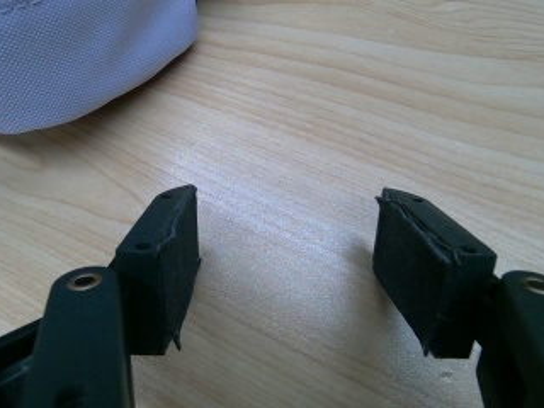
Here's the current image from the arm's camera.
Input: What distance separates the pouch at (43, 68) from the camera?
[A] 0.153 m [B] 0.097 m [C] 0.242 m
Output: [B] 0.097 m
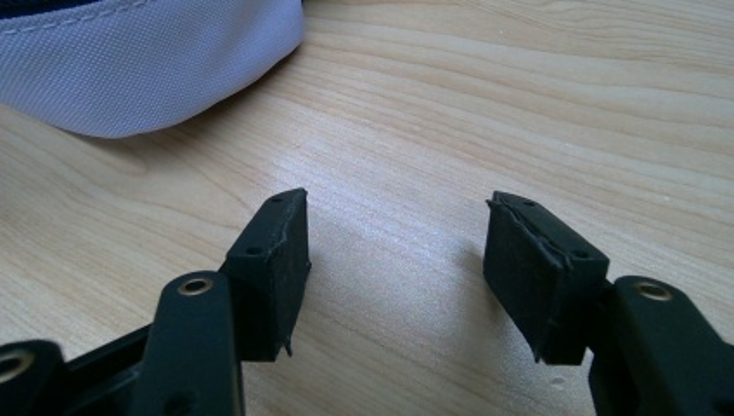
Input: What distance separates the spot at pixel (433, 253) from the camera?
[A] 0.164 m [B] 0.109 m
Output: [B] 0.109 m
